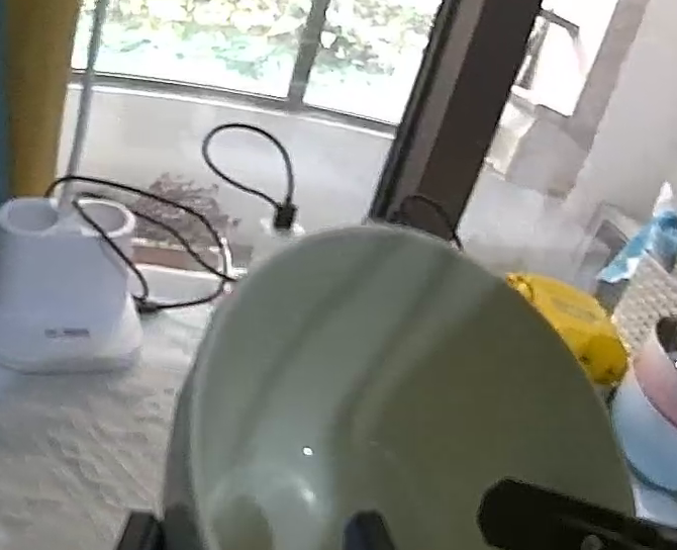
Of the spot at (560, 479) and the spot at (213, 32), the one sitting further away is the spot at (213, 32).
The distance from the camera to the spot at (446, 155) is 58.4 centimetres.
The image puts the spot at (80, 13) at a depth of 33.9 centimetres.
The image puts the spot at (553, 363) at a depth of 16.0 centimetres.
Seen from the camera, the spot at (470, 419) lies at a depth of 16.8 centimetres.
